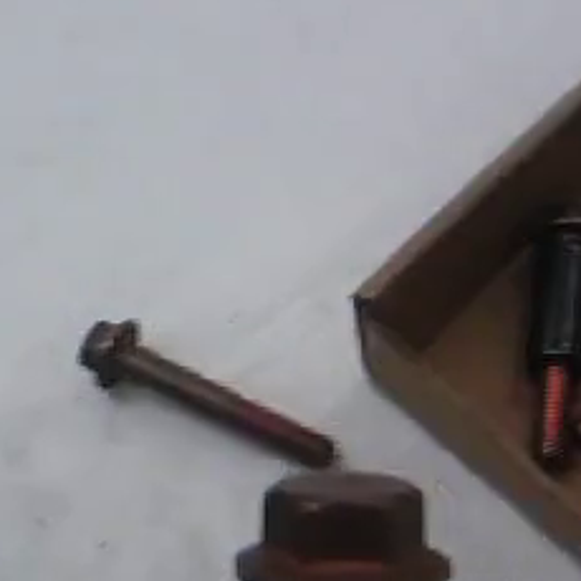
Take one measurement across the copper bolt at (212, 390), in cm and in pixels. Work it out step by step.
Real size ≈ 6.7 cm
Edge pixels: (84, 340), (319, 432)
Size in pixels = √((319 - 84)² + (432 - 340)²) = 252 px
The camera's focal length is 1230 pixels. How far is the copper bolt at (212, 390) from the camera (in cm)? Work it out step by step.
Depth = focal length · real size / size in pixels = 1230 · 6.7 / 252 = 32.7 cm
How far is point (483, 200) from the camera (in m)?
0.313
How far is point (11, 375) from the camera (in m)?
0.345
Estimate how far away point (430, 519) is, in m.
0.315
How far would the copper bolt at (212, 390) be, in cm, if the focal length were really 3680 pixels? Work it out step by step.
Depth = focal length · real size / size in pixels = 3680 · 6.7 / 252 = 97.8 cm
